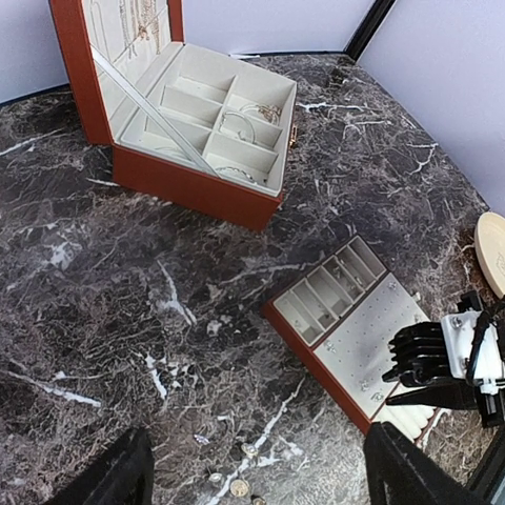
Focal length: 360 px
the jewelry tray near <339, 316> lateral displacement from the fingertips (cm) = right: 8
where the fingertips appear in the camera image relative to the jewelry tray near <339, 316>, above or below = below
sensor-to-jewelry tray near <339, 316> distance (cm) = 35
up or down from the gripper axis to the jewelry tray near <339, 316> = down
